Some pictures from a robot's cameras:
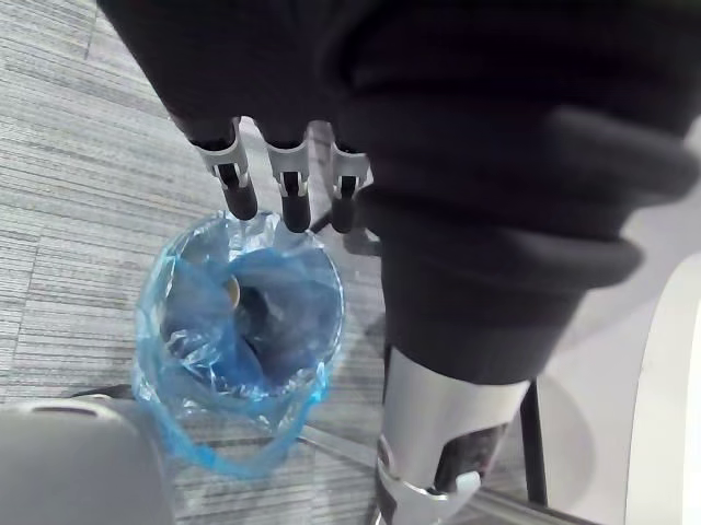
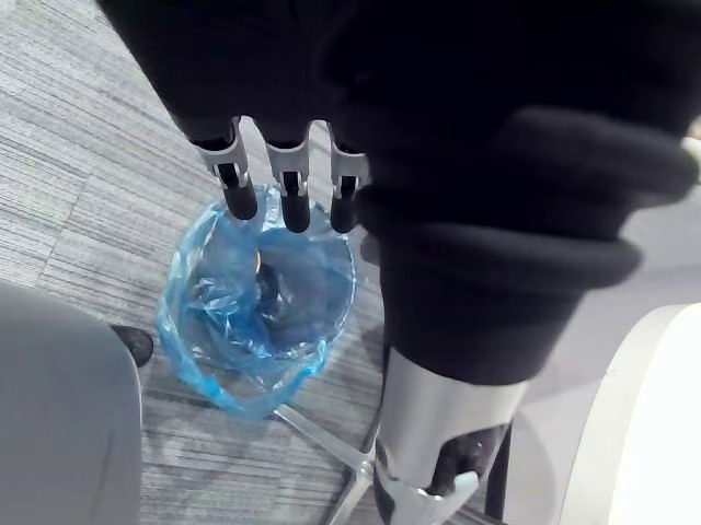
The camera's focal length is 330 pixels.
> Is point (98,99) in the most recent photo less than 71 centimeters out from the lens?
yep
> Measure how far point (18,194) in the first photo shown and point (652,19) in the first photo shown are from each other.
64.8 centimeters
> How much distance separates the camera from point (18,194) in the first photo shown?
44.5 centimeters
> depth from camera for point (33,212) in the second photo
45.7 centimeters
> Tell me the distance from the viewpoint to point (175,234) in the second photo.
54.2 centimeters
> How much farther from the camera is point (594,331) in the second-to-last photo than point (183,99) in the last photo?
74.0 centimeters
